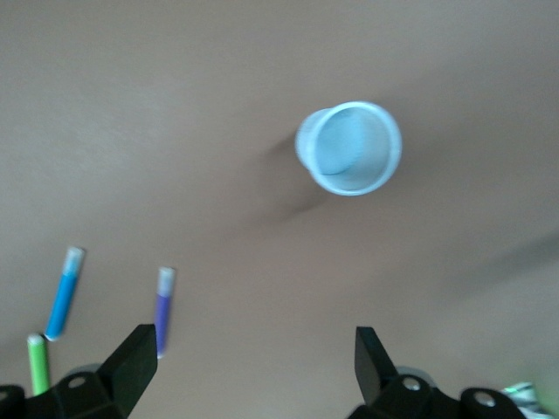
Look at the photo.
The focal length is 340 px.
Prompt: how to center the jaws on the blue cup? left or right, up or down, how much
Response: Right 9.5 centimeters; up 11.3 centimeters.

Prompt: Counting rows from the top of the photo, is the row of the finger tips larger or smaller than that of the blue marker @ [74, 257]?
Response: Larger.

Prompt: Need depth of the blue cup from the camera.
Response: 41.7 centimeters.

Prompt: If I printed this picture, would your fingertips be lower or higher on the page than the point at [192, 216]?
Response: Lower.

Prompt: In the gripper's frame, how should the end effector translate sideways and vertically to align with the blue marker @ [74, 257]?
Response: Left 24.5 centimeters; down 2.8 centimeters.

